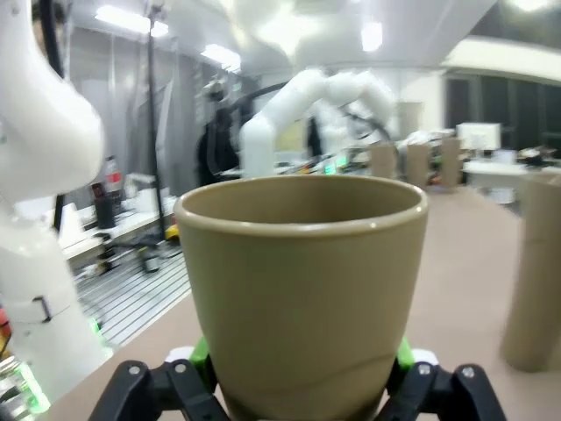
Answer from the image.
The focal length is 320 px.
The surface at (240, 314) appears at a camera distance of 0.074 m.
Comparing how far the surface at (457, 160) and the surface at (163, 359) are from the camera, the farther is the surface at (457, 160).
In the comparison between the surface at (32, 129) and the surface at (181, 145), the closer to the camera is the surface at (32, 129).
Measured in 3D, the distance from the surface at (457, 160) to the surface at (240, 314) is 1.018 m.
